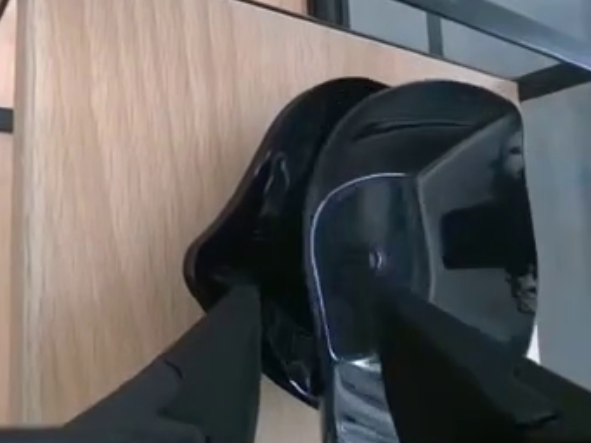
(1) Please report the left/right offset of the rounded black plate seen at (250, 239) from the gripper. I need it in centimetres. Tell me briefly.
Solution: Maybe 1 centimeter left.
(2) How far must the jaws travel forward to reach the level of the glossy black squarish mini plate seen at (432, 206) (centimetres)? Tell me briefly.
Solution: 3 centimeters in the pointing direction.
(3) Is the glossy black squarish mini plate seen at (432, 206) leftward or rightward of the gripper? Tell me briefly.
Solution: Should be right.
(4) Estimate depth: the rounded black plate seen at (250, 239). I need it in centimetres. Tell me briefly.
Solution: Estimated at 12 centimeters.
